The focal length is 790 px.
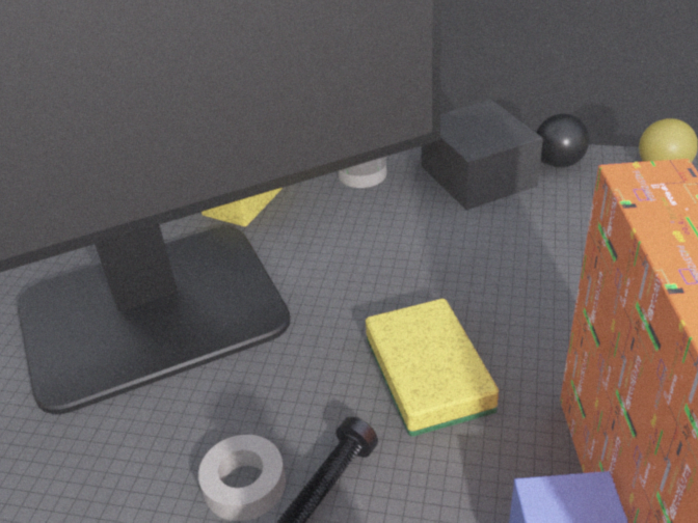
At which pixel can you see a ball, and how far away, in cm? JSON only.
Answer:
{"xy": [563, 140], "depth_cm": 81.3}

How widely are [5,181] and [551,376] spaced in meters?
0.442

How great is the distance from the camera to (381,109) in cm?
68.4

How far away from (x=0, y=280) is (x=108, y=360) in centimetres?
18.5

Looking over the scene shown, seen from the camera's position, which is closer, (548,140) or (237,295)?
(237,295)

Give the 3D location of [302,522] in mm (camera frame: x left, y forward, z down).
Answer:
(31, 525, 174)

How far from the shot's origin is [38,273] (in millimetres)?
769

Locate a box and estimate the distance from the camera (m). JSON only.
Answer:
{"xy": [483, 155], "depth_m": 0.772}

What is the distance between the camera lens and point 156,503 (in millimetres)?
560

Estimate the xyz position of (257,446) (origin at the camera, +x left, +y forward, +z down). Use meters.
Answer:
(0.066, 0.569, 0.134)

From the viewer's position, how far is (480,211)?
80.1 centimetres

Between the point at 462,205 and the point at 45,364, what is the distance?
423 mm

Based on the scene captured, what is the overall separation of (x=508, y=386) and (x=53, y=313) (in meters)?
0.403

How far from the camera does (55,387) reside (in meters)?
0.639

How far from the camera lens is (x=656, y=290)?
39.4 cm

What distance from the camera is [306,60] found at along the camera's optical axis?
627 mm

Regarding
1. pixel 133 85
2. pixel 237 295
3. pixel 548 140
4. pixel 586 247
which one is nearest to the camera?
pixel 586 247

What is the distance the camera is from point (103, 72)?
0.565 m

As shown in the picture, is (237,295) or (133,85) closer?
(133,85)
